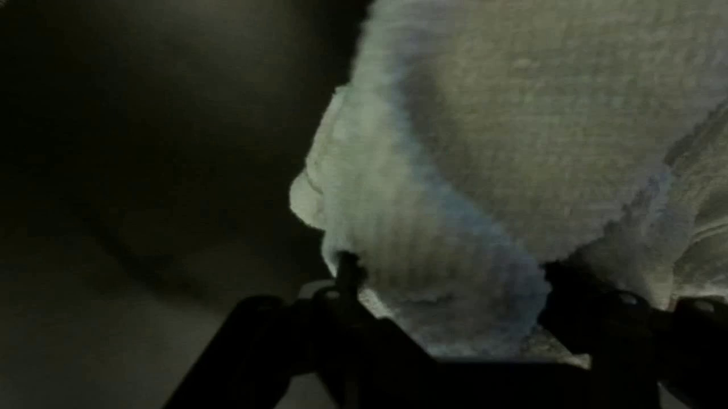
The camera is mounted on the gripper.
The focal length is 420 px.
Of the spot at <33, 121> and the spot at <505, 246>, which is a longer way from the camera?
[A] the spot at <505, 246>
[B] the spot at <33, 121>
B
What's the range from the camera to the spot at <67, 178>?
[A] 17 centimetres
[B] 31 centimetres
A
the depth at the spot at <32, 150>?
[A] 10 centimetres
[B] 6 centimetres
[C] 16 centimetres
C
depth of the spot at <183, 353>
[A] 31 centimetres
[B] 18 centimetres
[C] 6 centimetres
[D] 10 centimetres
B
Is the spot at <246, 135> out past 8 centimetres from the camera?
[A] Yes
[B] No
A
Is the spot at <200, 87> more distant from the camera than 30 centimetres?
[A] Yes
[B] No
B
